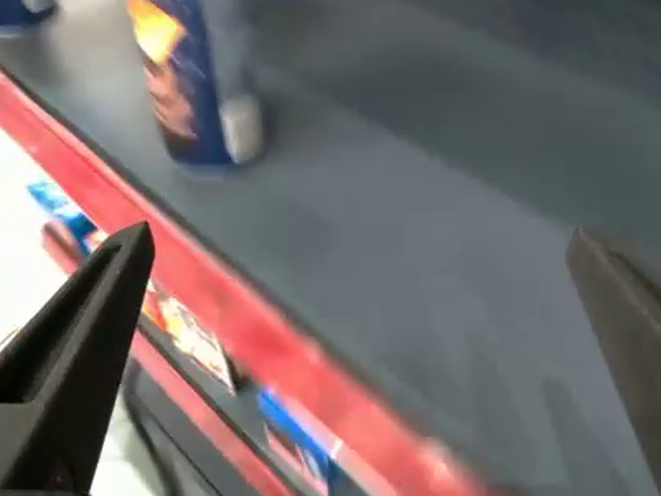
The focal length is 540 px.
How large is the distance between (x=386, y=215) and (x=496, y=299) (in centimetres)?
7.7

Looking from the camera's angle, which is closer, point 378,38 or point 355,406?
point 355,406

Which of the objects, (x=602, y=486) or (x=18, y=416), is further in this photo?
(x=602, y=486)

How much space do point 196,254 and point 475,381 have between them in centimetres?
16.0

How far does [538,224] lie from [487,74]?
5.43 inches

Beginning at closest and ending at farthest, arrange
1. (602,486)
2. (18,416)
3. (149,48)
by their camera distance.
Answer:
(18,416) < (602,486) < (149,48)

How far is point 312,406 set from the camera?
0.269m

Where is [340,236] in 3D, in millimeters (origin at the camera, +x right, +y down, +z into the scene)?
(5, -6, 295)

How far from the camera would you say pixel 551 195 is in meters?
0.309

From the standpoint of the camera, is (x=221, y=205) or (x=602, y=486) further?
(x=221, y=205)

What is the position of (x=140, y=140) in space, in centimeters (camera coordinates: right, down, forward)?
(-12.2, -6.9, 34.6)

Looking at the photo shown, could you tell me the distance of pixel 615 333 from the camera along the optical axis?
10.2cm

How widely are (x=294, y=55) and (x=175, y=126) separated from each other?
0.134 metres

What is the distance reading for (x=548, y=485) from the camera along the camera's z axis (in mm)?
210

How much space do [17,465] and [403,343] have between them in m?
0.200

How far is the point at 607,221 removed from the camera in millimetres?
297

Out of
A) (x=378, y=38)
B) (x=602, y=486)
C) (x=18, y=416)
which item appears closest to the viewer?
(x=18, y=416)

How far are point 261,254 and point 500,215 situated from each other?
0.441 feet

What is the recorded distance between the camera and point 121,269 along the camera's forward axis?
0.332 feet

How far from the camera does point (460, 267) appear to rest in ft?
0.915

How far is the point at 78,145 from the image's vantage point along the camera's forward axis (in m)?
0.346

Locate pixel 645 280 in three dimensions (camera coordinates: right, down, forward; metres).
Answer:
(0.058, 0.006, 0.099)

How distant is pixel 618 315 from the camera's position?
0.330 feet
